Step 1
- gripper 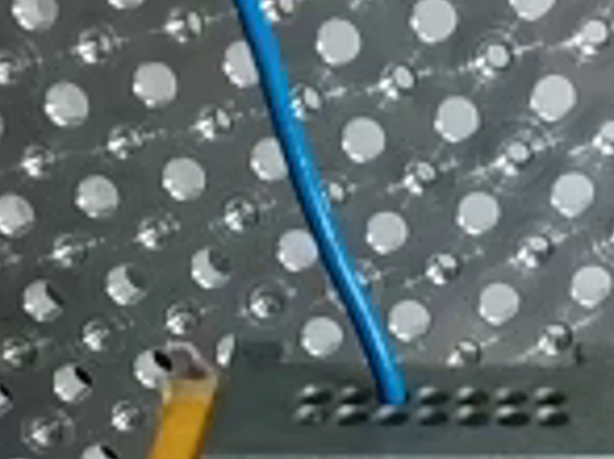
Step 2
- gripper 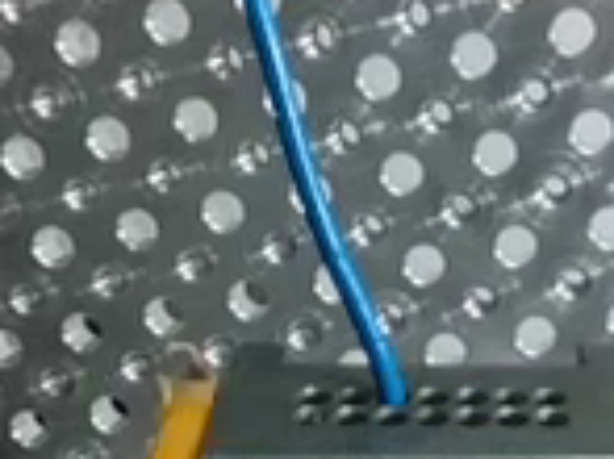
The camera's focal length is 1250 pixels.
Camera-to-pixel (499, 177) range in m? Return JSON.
{"answer_m": 0.258}

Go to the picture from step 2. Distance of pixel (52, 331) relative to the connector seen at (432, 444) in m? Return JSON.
{"answer_m": 0.186}

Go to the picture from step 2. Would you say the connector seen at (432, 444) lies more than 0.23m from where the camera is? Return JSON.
{"answer": false}

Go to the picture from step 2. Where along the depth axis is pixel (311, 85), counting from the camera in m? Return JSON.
{"answer_m": 0.262}

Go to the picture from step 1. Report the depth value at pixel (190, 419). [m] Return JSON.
{"answer_m": 0.130}

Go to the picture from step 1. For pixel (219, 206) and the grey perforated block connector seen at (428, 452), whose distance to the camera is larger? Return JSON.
{"answer": "pixel (219, 206)"}

